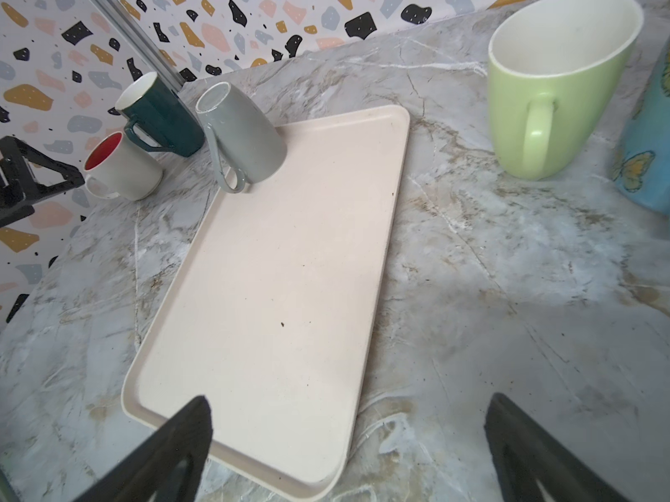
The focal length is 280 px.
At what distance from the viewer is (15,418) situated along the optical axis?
39.3 centimetres

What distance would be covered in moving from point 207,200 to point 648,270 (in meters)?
0.498

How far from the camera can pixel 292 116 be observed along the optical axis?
1.498 ft

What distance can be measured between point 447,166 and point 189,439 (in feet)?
0.960

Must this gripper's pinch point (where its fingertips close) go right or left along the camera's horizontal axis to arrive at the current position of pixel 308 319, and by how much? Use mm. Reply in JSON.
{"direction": "left", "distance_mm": 30}

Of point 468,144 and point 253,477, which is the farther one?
point 468,144

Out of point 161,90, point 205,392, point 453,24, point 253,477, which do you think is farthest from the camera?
point 161,90

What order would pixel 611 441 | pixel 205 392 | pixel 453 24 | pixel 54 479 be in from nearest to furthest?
pixel 611 441, pixel 205 392, pixel 54 479, pixel 453 24

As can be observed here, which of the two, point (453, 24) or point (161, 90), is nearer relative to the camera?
point (453, 24)

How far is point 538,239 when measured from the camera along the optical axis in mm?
220

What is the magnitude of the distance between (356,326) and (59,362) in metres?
0.438

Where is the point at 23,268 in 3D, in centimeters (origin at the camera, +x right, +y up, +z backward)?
(-60.5, -3.2, -57.9)

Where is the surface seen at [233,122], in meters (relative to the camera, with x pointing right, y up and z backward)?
(-0.121, 0.143, -0.343)

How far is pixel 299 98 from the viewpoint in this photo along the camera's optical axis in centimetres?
47.2

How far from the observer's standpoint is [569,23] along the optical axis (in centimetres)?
19.1

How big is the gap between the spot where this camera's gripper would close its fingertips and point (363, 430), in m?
0.141

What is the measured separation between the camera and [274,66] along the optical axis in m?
0.568

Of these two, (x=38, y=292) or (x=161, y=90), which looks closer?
(x=161, y=90)

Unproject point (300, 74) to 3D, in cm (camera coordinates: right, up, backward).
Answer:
(-6.1, 29.6, -50.9)

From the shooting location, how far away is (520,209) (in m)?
0.238

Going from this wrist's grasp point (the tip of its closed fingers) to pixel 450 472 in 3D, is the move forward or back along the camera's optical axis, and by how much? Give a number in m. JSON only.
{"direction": "forward", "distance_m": 0.086}

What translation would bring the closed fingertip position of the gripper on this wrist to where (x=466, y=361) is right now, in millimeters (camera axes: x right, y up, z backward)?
(92, -26, -109)

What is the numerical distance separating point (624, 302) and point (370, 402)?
18.9 centimetres

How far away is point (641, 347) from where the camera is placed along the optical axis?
0.550ft

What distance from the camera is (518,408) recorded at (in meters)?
0.082

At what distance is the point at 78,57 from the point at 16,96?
0.137 metres

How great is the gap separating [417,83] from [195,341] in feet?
1.324
